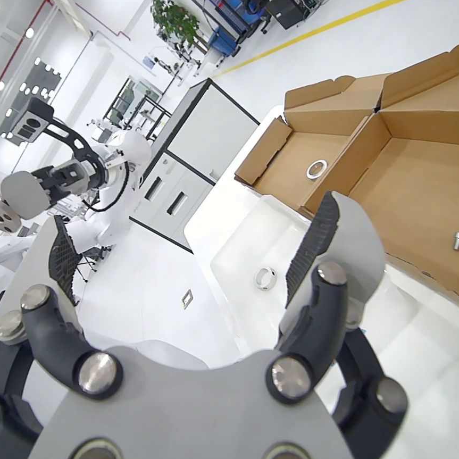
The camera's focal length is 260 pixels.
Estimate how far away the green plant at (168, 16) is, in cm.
492.5
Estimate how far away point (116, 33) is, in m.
5.177
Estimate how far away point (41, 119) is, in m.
0.352
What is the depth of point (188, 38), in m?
5.077
